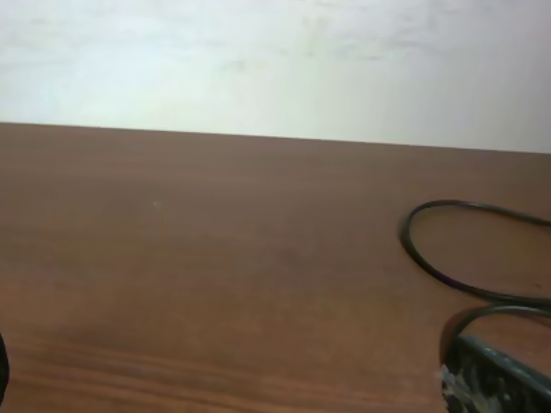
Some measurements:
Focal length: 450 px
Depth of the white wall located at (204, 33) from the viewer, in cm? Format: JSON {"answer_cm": 55.9}
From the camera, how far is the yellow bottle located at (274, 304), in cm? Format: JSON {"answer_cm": null}
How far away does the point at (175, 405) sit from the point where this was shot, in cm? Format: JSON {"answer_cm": 26.8}
